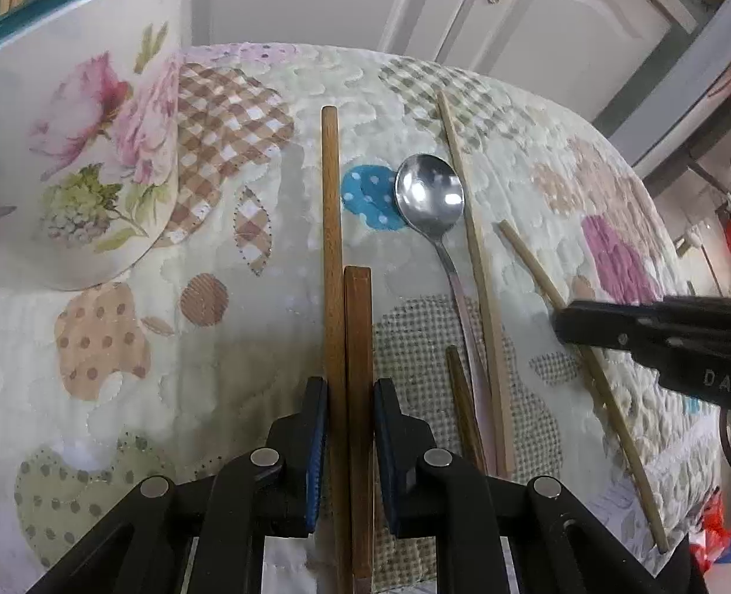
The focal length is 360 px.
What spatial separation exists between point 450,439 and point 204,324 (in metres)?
0.105

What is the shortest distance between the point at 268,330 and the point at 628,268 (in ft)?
0.819

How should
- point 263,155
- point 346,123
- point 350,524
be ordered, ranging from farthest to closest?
1. point 346,123
2. point 263,155
3. point 350,524

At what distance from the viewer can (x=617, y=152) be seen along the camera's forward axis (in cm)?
29.9

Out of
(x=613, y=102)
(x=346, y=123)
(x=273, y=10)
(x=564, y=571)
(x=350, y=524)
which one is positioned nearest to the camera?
(x=564, y=571)

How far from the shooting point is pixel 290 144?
172 mm

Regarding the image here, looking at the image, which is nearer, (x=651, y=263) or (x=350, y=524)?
(x=350, y=524)

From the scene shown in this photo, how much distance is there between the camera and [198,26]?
33.6cm

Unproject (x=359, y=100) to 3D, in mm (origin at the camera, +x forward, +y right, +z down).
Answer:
(202, -3, -123)

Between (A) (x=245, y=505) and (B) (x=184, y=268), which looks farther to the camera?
(B) (x=184, y=268)

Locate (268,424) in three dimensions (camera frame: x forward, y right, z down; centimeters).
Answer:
(11.7, -3.4, 4.4)

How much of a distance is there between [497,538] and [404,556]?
79 mm

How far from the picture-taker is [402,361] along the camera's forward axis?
0.462 ft

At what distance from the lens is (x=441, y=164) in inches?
6.57

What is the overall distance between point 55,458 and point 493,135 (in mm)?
304

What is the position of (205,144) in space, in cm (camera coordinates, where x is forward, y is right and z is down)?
(16.0, -8.1, -7.9)

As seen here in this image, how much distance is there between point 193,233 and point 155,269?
0.075ft

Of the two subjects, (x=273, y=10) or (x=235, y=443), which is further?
(x=273, y=10)

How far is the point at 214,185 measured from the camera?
0.151 m

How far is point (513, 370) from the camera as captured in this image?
153 mm

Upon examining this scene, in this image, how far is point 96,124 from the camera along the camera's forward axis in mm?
63

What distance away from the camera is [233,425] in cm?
11.3

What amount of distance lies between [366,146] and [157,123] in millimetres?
119
